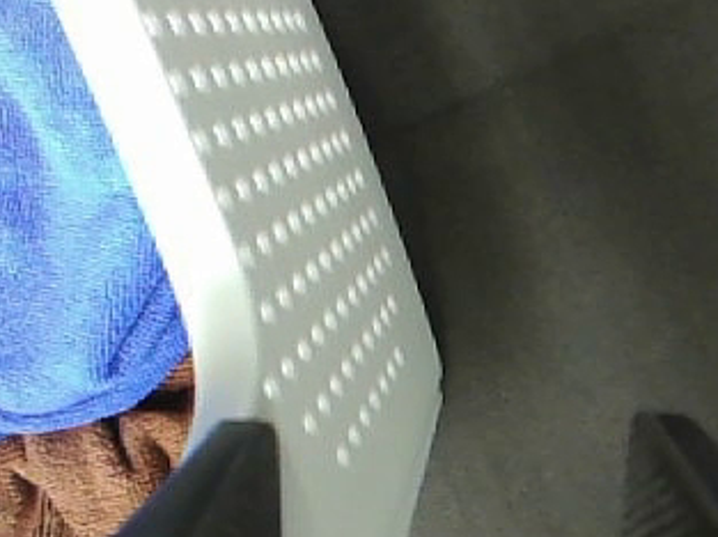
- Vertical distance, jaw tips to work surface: 0.196 metres
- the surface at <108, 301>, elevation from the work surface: 0.071 metres
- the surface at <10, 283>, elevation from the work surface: 0.061 metres
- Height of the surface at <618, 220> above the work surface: 0.000 metres
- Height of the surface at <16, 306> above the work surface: 0.063 metres
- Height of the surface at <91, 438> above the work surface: 0.062 metres
